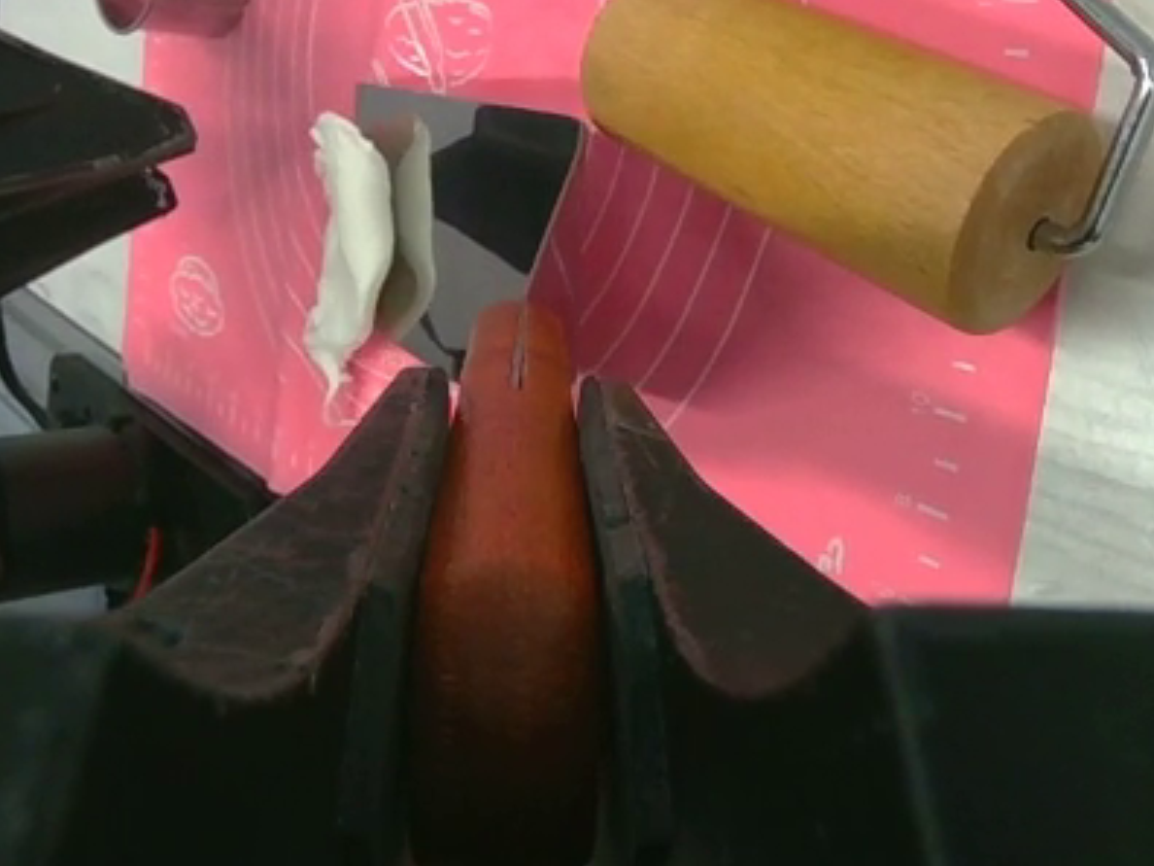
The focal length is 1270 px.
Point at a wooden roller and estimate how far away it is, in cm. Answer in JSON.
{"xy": [887, 153], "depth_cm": 20.1}
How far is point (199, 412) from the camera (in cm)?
48.5
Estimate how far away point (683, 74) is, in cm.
23.4
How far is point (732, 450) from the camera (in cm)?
27.8
